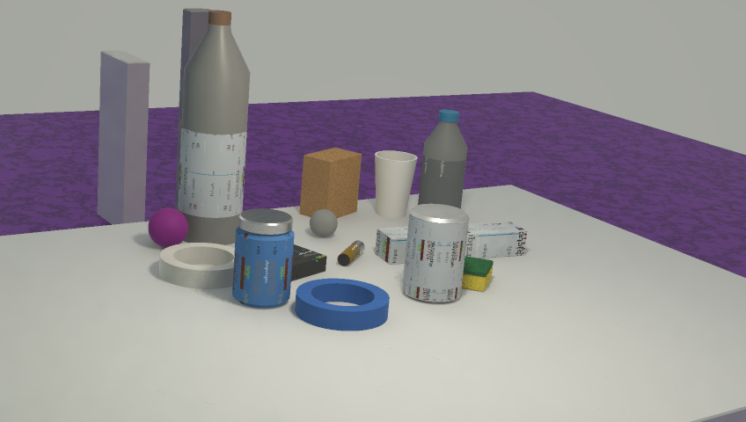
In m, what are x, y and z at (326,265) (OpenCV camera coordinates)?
(-0.061, 0.073, 1.575)

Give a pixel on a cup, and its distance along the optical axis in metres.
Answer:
(393,182), 1.794 metres

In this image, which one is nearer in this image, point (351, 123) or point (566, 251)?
point (566, 251)

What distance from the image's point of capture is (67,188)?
4772 millimetres

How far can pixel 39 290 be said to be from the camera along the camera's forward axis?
1.401m

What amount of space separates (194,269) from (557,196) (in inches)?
157.86

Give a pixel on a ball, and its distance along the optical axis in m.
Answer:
(168, 227), 1.562 m

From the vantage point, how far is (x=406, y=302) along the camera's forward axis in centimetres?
146.7

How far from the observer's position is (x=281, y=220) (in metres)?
1.393

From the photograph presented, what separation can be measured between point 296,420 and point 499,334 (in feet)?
1.129

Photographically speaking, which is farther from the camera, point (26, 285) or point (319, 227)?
point (319, 227)

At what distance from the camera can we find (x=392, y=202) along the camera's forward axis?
1.806 meters

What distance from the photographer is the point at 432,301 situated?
146.6 cm

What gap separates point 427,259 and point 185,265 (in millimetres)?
296

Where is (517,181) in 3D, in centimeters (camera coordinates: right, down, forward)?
(67.1, -13.7, 551.8)

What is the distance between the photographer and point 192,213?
1605mm

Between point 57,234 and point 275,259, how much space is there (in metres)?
0.381

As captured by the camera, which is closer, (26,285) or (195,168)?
(26,285)

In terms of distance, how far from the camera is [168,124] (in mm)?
6039
